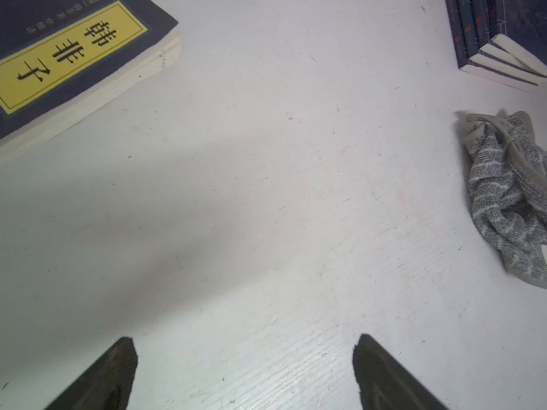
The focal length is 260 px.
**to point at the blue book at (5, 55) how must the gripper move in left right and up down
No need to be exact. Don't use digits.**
Left by one hundred thirty-six millimetres, up by ninety-four millimetres.

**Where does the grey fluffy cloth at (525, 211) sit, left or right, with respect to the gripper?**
Right.

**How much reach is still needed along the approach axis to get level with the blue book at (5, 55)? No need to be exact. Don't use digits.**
One hundred one millimetres.

